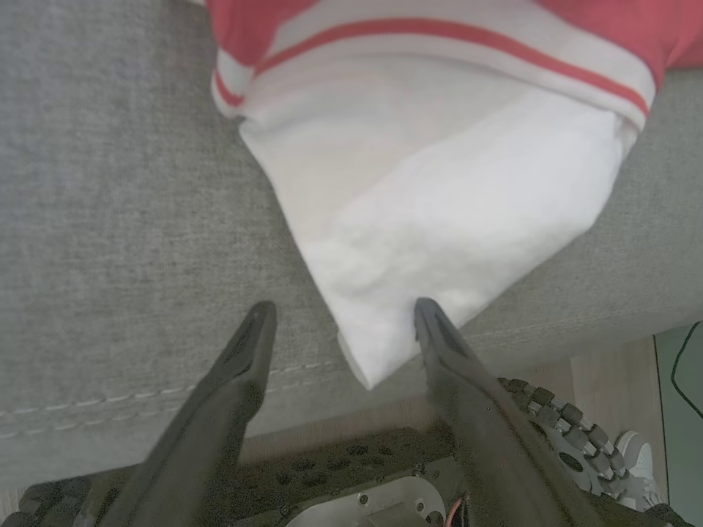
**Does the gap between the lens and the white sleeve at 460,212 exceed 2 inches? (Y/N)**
Y

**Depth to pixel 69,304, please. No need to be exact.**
8 centimeters

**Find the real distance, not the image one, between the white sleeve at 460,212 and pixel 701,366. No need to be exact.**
90 centimeters

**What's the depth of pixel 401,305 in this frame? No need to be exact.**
10 centimeters

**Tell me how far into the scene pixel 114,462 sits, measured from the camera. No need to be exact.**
9 centimeters

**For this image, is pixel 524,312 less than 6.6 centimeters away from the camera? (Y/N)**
N

